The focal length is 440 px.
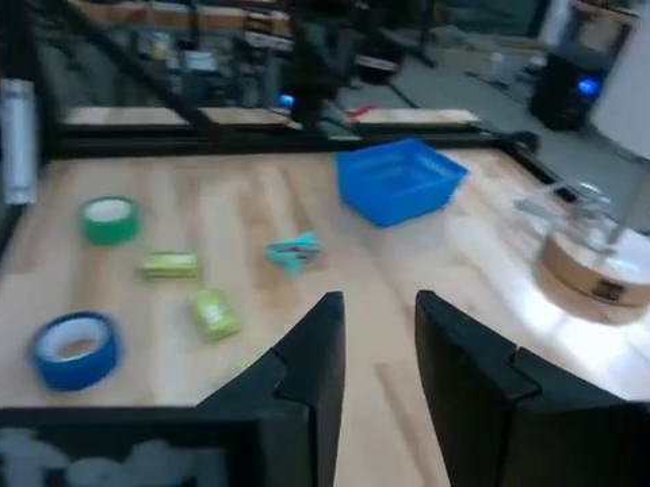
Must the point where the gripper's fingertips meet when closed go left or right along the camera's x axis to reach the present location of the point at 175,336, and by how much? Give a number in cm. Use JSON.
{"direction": "left", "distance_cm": 14.6}

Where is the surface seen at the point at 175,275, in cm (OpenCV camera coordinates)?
(-14.8, 3.2, 44.8)

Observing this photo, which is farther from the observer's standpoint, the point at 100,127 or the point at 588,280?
the point at 100,127

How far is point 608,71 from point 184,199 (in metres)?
3.317

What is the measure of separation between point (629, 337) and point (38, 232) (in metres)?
0.630

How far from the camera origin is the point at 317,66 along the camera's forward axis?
1.597 feet

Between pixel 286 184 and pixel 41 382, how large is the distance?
365mm

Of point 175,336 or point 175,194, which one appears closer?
point 175,336

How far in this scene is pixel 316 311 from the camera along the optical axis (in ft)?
0.311

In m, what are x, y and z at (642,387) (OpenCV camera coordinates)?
(0.289, 0.132, 0.385)

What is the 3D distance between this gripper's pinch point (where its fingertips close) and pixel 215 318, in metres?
0.310

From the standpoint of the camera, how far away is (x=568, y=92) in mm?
3016

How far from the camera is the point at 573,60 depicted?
2.967 metres

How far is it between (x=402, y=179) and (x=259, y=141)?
224 millimetres

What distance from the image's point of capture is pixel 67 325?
369 mm

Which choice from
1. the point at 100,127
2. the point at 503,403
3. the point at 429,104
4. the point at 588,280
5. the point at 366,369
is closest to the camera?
the point at 503,403

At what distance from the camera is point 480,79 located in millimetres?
4047

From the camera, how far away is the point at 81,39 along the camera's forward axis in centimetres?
53.0

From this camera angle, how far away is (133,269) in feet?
1.489

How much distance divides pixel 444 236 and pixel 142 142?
43.9 centimetres

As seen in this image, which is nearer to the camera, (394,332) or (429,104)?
(394,332)

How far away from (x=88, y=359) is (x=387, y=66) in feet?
1.384

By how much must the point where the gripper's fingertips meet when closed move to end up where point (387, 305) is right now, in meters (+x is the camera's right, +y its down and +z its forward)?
(0.047, 0.044, 0.336)

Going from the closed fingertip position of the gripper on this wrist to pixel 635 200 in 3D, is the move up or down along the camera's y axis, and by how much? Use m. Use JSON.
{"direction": "up", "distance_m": 0.065}

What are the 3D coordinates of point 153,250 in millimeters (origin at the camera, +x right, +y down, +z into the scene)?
(-181, 8, 480)

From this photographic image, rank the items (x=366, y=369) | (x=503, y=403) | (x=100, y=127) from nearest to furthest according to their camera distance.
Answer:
(x=503, y=403) < (x=366, y=369) < (x=100, y=127)

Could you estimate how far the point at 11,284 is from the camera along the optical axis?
423mm
